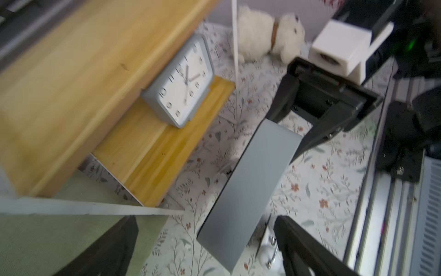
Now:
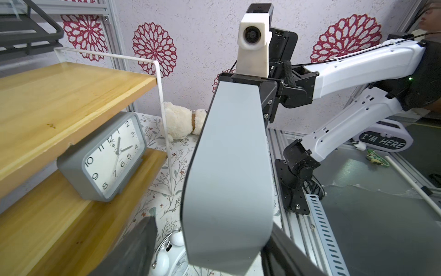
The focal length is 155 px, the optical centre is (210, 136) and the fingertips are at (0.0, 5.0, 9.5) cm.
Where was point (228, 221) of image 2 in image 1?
out of view
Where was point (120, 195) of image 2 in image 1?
[190, 121]
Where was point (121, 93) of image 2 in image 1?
[184, 14]
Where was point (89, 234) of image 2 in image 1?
[169, 150]
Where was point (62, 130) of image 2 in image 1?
[133, 74]
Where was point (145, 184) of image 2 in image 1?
[211, 114]
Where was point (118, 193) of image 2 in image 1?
[189, 120]
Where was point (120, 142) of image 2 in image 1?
[188, 71]
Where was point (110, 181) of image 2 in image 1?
[181, 110]
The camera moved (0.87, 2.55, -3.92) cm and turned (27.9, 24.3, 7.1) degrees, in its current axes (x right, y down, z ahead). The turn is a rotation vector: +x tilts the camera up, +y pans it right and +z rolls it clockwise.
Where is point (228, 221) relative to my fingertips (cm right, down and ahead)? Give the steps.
Match in image 1: out of view, so can't triangulate
Depth by eye ~ 6.6 cm
Right of the camera ~ 0.8 cm
Down from the camera ~ 3.4 cm
From the fingertips = (right, down, depth) - fingertips = (0.8, 3.4, 6.6) - (0.0, 5.0, 9.5) = (0.8, -1.6, -2.9) cm
Between the fingers? no
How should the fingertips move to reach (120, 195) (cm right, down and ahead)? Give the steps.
Match in image 1: (190, 121)
Lens distortion: small, but non-square pixels can throw off triangulation
Depth by eye ~ 28.4 cm
Right of the camera ~ -16.4 cm
Down from the camera ~ 10.1 cm
From the fingertips = (right, down, depth) - fingertips = (-16.4, 10.1, 28.4) - (0.0, 5.0, 9.5) = (-16.4, 5.1, 18.9) cm
Between the fingers? no
